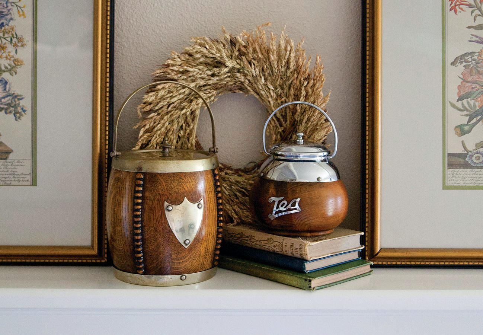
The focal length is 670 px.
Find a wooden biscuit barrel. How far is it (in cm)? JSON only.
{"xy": [165, 214], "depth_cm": 80.2}
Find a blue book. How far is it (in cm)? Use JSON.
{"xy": [290, 260], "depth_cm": 83.2}
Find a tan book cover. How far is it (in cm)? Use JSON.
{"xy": [294, 243], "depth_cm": 82.5}
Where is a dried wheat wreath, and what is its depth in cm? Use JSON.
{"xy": [236, 75], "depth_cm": 92.4}
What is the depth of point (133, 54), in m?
0.95
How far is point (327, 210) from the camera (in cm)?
83.4
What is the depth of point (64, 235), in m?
0.90
